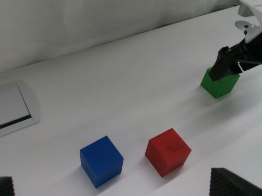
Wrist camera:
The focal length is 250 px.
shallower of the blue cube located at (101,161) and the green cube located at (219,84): The blue cube.
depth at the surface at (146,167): 0.41 m.
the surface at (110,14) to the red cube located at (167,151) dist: 0.36 m.
